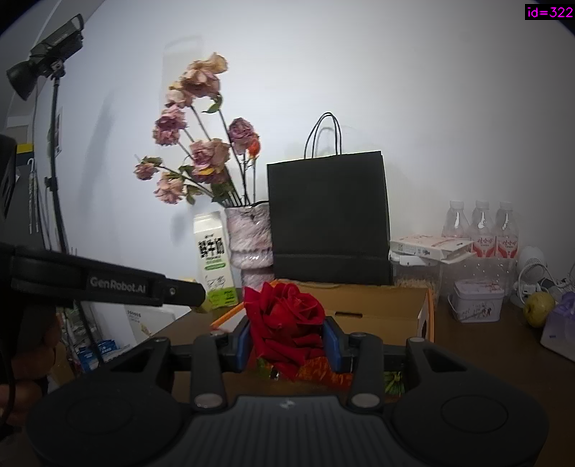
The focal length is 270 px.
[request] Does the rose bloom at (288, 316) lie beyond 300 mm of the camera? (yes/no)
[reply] No
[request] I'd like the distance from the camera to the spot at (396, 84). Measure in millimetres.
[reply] 482 mm
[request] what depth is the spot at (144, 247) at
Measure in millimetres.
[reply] 993 mm
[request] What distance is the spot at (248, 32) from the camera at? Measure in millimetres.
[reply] 573 mm
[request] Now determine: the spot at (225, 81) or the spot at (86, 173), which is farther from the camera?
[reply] The spot at (86, 173)
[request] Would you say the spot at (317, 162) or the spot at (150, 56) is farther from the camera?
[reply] The spot at (150, 56)
